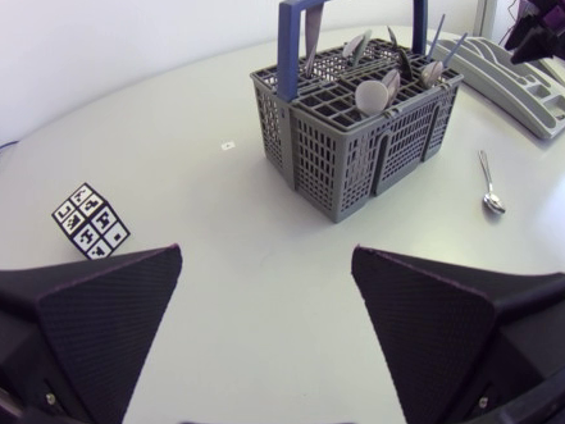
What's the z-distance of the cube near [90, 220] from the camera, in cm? approximately 25.2 centimetres
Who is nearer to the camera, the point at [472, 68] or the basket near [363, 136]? the basket near [363, 136]
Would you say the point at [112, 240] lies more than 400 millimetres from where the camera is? no
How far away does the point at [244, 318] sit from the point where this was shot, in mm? approximately 247 millimetres
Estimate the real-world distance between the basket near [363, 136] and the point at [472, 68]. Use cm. approximately 44.7 centimetres
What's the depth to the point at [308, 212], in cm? approximately 31.6 centimetres
